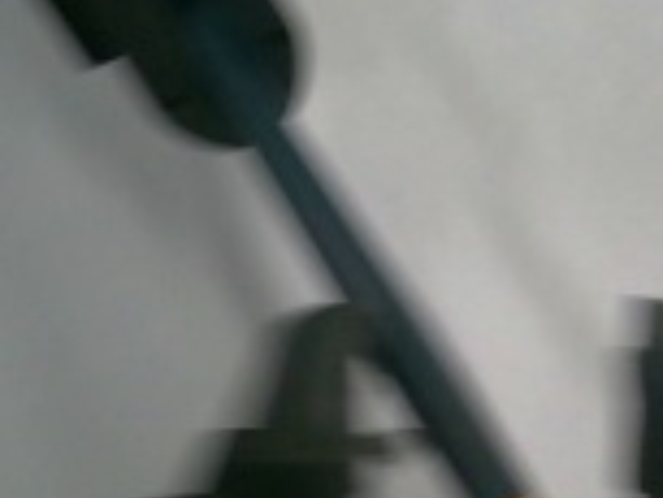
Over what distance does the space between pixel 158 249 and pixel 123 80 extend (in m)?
0.036

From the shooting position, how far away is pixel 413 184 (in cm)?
18.0

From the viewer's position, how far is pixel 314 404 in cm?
7.9

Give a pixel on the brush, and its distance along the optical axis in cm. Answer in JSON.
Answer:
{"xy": [448, 404], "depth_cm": 9.7}

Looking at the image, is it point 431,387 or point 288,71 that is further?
point 288,71

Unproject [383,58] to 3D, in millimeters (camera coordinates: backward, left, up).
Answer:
(-188, -11, 37)

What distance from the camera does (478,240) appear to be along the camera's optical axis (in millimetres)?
176

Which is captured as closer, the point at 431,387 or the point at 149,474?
the point at 431,387

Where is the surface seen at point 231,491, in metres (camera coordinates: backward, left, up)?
(-0.073, 0.008, -0.019)

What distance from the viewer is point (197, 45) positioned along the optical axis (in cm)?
13.2

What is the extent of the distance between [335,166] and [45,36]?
66mm

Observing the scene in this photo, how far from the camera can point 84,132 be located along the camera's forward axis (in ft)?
0.630

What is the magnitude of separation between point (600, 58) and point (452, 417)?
10.6 cm

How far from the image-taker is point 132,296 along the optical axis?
0.182m

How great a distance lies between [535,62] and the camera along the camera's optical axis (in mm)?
183

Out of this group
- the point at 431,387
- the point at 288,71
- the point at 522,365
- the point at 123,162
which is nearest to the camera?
the point at 431,387

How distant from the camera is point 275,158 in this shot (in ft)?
0.435

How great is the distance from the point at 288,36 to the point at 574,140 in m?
0.068
